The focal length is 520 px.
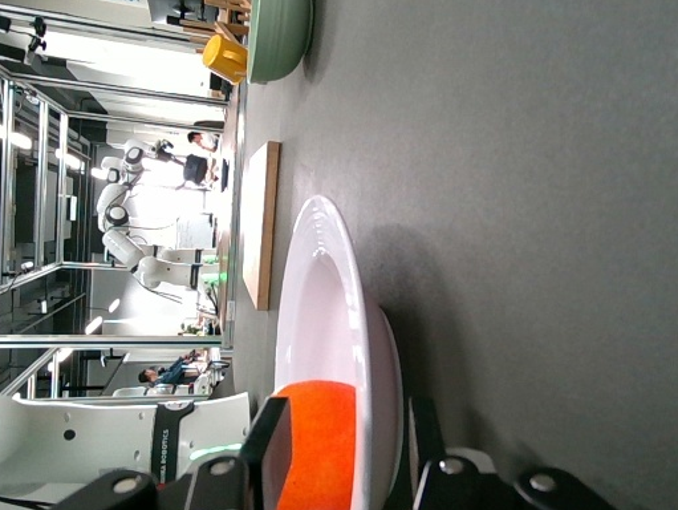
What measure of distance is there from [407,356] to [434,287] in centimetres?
4.1

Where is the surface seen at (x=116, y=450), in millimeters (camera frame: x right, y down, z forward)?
(-290, 255, 686)

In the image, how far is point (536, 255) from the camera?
0.149m

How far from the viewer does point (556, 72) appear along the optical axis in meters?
0.144

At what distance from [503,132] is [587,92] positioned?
0.131 ft

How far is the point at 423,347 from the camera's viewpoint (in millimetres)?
222

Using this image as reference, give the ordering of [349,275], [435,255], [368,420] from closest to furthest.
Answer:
[368,420], [349,275], [435,255]

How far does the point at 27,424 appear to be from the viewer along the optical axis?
65.3 cm

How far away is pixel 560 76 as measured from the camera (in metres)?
0.142

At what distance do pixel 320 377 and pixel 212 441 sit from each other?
484mm

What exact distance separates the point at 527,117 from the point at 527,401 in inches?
3.43

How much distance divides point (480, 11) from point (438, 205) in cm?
7.6

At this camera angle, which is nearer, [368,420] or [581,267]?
[581,267]

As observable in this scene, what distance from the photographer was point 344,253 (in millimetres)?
207

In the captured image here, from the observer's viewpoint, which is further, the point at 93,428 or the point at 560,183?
the point at 93,428

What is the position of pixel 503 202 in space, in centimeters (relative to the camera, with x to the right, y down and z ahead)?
(5.5, -1.7, 16.8)

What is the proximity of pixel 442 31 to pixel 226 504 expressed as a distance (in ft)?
0.653

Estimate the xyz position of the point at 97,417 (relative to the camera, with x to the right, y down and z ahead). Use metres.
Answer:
(-0.319, 0.215, 0.698)

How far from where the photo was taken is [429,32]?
0.769ft

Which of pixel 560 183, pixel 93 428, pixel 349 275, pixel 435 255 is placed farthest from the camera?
pixel 93 428

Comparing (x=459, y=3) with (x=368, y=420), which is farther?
(x=459, y=3)

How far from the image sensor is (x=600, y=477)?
12.0 cm

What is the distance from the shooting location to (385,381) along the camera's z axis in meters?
0.190
